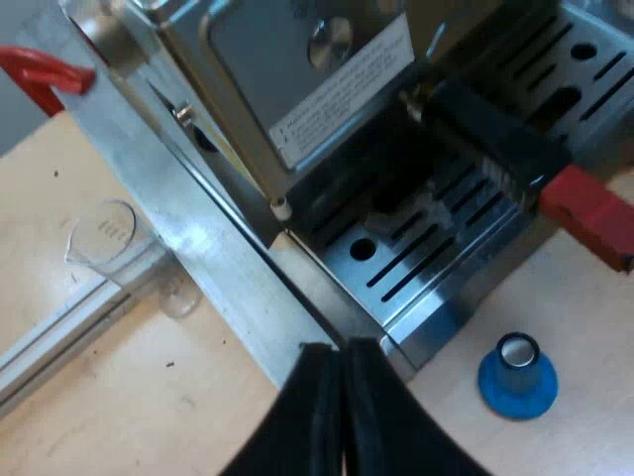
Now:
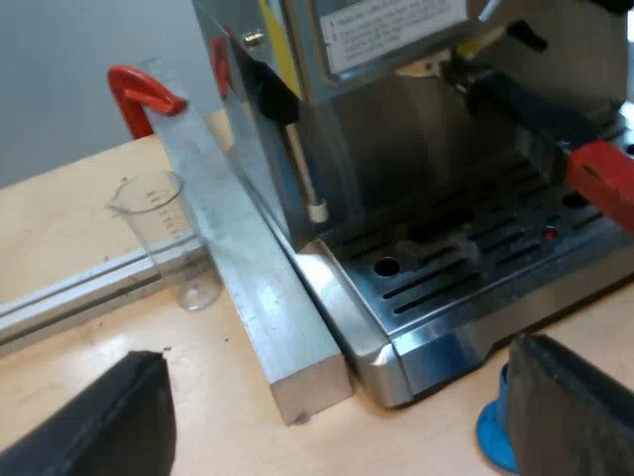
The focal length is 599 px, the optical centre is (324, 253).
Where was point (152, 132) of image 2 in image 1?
[64, 110]
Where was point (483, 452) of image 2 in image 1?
[489, 405]
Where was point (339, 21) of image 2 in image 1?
[287, 124]
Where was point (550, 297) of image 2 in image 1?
[523, 244]
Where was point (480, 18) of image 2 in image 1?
[428, 52]
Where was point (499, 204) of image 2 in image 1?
[457, 152]
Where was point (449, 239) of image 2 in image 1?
[416, 203]
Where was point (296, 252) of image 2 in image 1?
[268, 247]
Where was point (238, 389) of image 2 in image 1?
[250, 390]
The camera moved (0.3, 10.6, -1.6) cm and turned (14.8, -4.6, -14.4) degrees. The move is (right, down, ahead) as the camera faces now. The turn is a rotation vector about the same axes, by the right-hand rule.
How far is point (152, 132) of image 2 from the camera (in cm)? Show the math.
In image 1: (64, 110)
Lens distortion: small
Corrected for the turn = (64, 110) rotated by (-14.8, 4.6, 14.4) degrees = (149, 218)
Shift in y = 218 - 132 = 86 px
Pixels from centre = 218 - 253 = -35 px
Depth = (focal length × move down - pixels from centre × move ahead) / shift = (599 × 10.6 - (-35) × (-1.6)) / 86 = (6349.4 - 56) / 86 = 6293.4 / 86 = 73.2 cm
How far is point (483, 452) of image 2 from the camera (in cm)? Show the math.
In image 1: (489, 405)
Lens distortion: small
Corrected for the turn = (489, 405) rotated by (-14.8, 4.6, 14.4) degrees = (494, 641)
Shift in y = 641 - 452 = 189 px
Pixels from centre = 641 - 253 = 388 px
Depth = (focal length × move down - pixels from centre × move ahead) / shift = (599 × 10.6 - 388 × (-1.6)) / 189 = (6349.4 - (-620.8)) / 189 = 6970.2 / 189 = 36.9 cm
